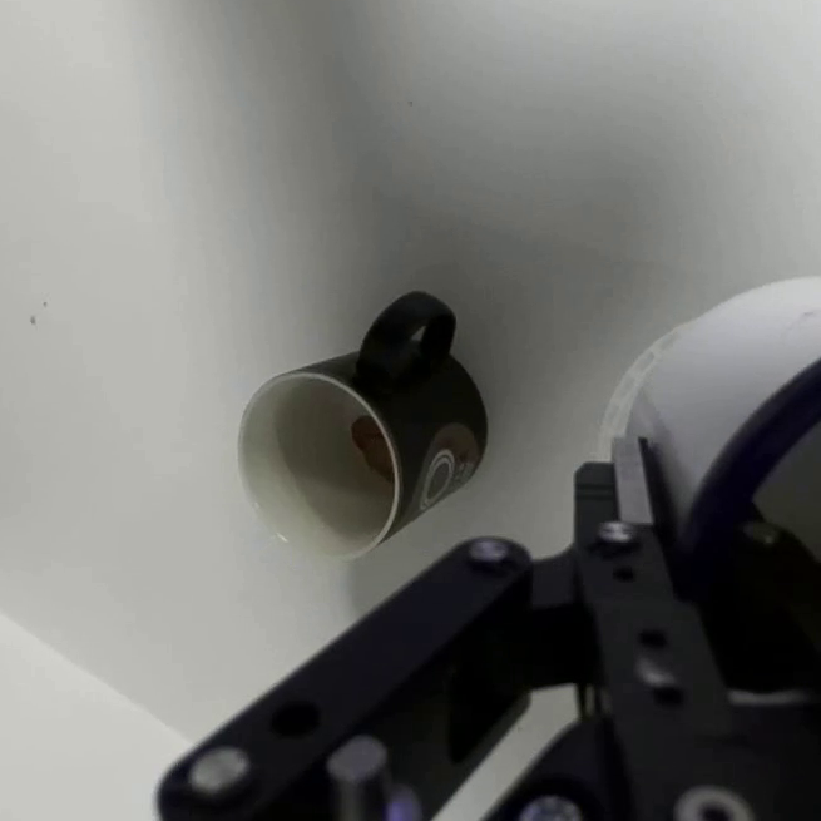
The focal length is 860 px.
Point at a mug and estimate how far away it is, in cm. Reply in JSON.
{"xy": [361, 444], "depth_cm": 47.1}
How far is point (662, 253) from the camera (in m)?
0.385
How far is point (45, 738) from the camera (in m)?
0.589
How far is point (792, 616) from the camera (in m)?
0.105
